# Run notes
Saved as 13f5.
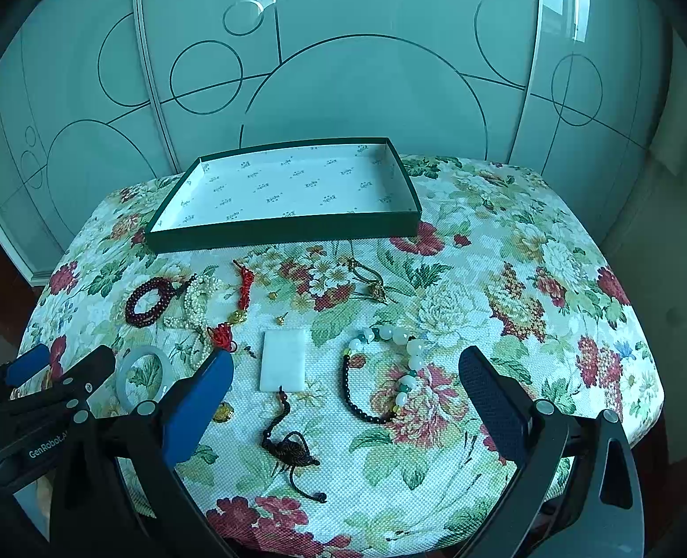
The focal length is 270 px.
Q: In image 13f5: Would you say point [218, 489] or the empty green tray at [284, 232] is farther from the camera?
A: The empty green tray at [284, 232].
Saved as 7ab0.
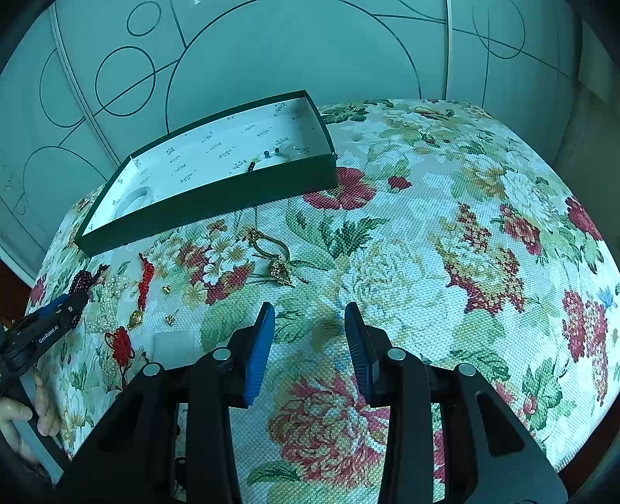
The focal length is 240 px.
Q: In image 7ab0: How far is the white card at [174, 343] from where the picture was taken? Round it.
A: 13 centimeters.
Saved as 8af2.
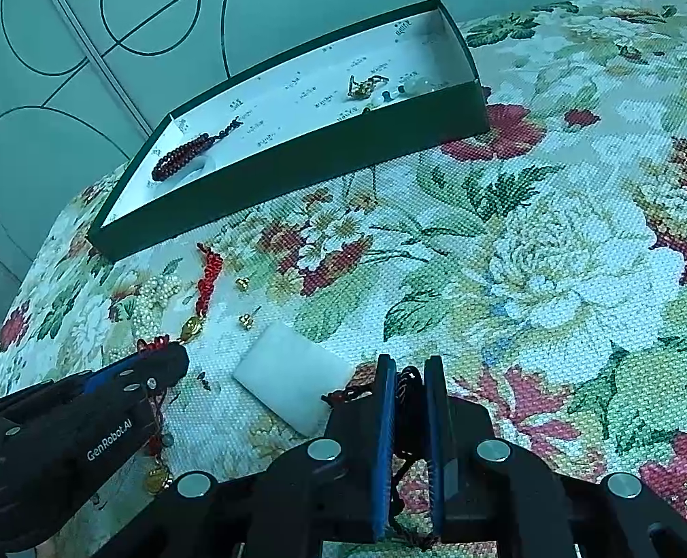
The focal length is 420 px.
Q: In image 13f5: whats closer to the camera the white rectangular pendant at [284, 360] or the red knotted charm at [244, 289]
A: The white rectangular pendant.
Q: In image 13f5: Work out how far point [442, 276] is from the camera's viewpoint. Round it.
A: 26 centimeters.
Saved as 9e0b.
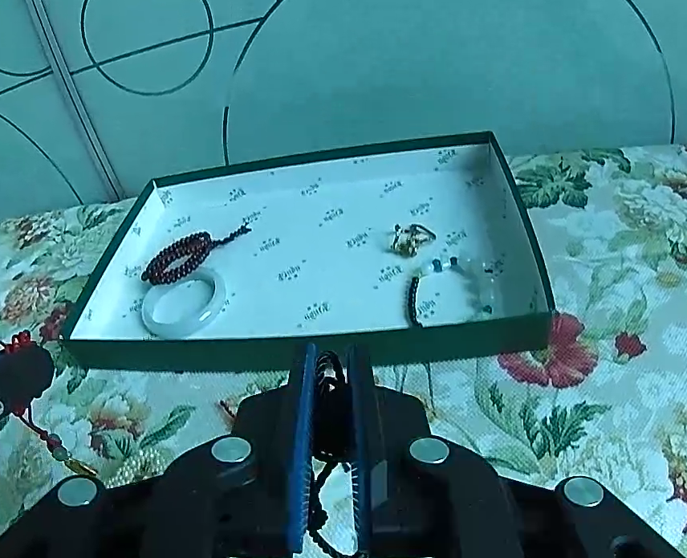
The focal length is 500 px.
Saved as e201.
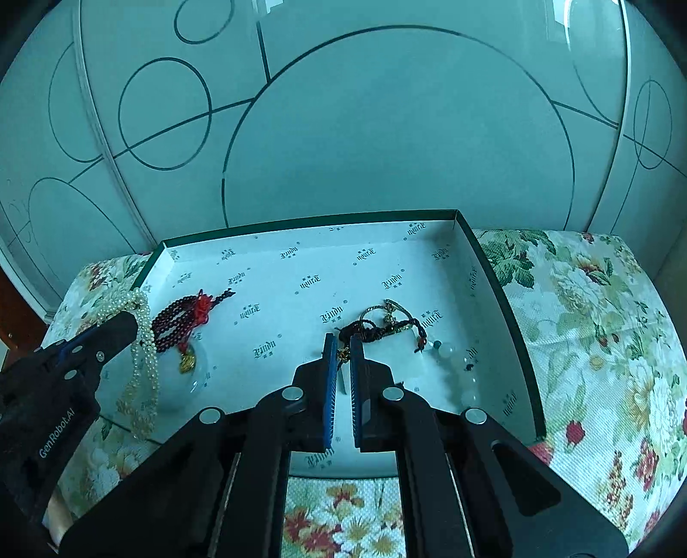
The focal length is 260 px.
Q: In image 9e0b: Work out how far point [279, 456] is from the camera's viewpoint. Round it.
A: 8 centimeters.
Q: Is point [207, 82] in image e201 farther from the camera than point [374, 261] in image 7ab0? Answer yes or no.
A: Yes.
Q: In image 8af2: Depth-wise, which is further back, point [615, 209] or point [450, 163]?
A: Point [450, 163].
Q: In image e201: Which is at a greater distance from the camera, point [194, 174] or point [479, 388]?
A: Point [194, 174].
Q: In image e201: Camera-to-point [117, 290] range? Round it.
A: 27 centimeters.
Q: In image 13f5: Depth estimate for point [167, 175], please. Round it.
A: 49 centimeters.
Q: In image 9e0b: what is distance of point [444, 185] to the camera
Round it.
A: 42 centimeters.
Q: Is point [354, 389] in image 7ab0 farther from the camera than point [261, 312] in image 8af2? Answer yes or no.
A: No.
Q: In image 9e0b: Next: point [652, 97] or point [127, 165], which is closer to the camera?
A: Point [652, 97].
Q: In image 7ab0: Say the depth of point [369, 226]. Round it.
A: 17 centimeters.
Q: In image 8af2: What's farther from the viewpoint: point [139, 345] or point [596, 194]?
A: Point [139, 345].
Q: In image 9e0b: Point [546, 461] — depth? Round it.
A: 23 centimeters.
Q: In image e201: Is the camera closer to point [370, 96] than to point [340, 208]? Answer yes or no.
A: Yes.
